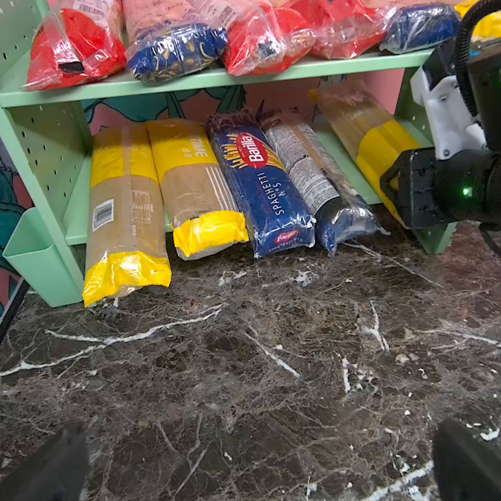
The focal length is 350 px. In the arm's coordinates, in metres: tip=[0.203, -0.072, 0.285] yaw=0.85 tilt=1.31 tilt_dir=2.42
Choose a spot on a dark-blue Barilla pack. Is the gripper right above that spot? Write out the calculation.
Dark-blue Barilla pack: pixel (263, 186)
Spot straight below the gripper: below the image
Error right in the image ≈ 0.009 m
Error up in the image ≈ 0.282 m
Image right, in the arm's axes = (cos(yaw), sin(yaw)) = (cos(0.85), sin(0.85)) = (0.660, 0.751)
Image up, in the arm's axes = (-sin(yaw), cos(yaw)) = (-0.751, 0.660)
Move = error right × image right + error up × image up = 0.009 × (0.660, 0.751) + 0.282 × (-0.751, 0.660) = (-0.206, 0.193) m
Target = tip + move = (0.203, -0.072) + (-0.206, 0.193) = (-0.003, 0.121) m
Distance to move = √((-0.206)² + 0.193²) = 0.282 m
Lined up (within 0.02 m)? 0.282 ≥ 0.02, so no
